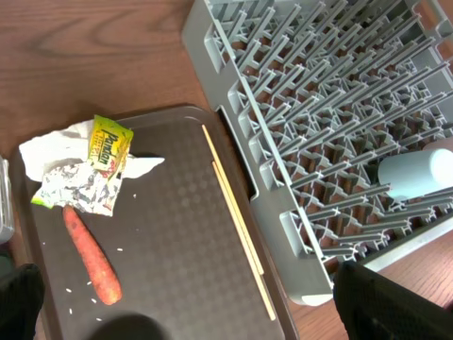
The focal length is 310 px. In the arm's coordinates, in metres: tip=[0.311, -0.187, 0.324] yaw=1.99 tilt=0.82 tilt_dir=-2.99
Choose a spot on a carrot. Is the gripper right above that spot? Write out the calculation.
Carrot: pixel (106, 283)
Spot straight below the gripper: (118, 274)
Error right in the picture ≈ -0.014 m
Error up in the picture ≈ -0.010 m
Picture right, in the arm's axes = (cos(yaw), sin(yaw)) = (cos(1.99), sin(1.99)) = (-0.407, 0.913)
Picture up, in the arm's axes = (-sin(yaw), cos(yaw)) = (-0.913, -0.407)
Move = error right × picture right + error up × picture up = -0.014 × (-0.407, 0.913) + (-0.010) × (-0.913, -0.407) = (0.015, -0.009) m
Target = tip + move = (0.311, -0.187) + (0.015, -0.009) = (0.326, -0.196) m
Distance to move = √(0.015² + (-0.009)²) = 0.017 m
Lined up (within 0.02 m)? 0.017 < 0.02, so yes
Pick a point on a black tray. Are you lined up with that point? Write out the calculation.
Black tray: pixel (181, 267)
Spot straight below the gripper: (118, 274)
Error right in the picture ≈ 0.084 m
Error up in the picture ≈ 0.011 m
Picture right, in the arm's axes = (cos(yaw), sin(yaw)) = (cos(1.99), sin(1.99)) = (-0.407, 0.913)
Picture up, in the arm's axes = (-sin(yaw), cos(yaw)) = (-0.913, -0.407)
Move = error right × picture right + error up × picture up = 0.084 × (-0.407, 0.913) + 0.011 × (-0.913, -0.407) = (-0.044, 0.072) m
Target = tip + move = (0.311, -0.187) + (-0.044, 0.072) = (0.267, -0.115) m
Distance to move = √((-0.044)² + 0.072²) = 0.084 m
Lined up (within 0.02 m)? 0.084 ≥ 0.02, so no
